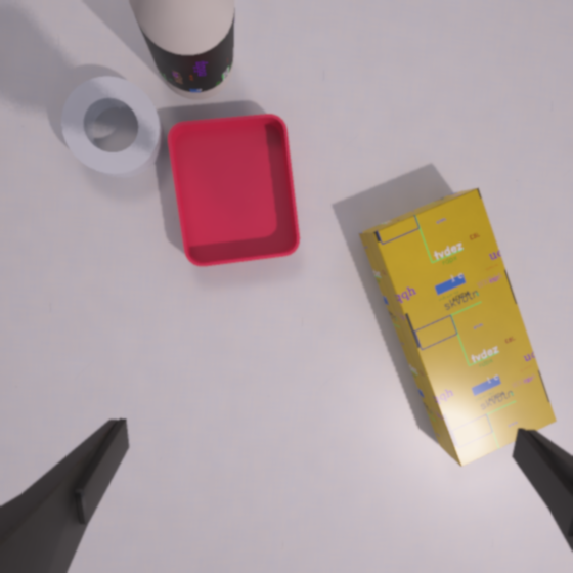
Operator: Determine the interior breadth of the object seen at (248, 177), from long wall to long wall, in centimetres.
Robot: 7 cm
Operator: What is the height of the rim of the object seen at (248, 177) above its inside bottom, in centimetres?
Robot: 2 cm
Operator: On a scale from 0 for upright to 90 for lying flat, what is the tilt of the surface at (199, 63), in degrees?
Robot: 0°
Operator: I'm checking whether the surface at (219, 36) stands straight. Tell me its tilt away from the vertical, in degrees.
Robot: 1°
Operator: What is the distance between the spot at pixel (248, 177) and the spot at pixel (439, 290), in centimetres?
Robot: 15 cm
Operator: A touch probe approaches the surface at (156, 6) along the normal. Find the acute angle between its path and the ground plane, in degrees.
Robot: 26°
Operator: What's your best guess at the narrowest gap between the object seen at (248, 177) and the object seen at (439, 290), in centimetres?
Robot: 4 cm
